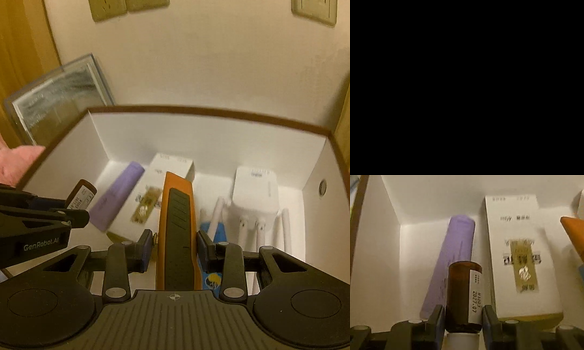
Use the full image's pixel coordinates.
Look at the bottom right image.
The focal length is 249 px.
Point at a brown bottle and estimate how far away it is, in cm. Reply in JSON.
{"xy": [464, 295], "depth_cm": 14.7}
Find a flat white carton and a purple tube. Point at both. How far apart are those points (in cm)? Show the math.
Flat white carton: at (521, 258), depth ~ 22.5 cm
Purple tube: at (450, 246), depth ~ 25.2 cm
Gap across the image ~ 6.8 cm
Depth gap = 25.2 - 22.5 = 2.7 cm
Distance = sqrt(gap across the image**2 + depth gap**2) = sqrt(6.8**2 + 2.7**2) = 7.3 cm
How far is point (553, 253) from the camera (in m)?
0.265
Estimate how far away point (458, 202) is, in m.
0.275
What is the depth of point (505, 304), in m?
0.203
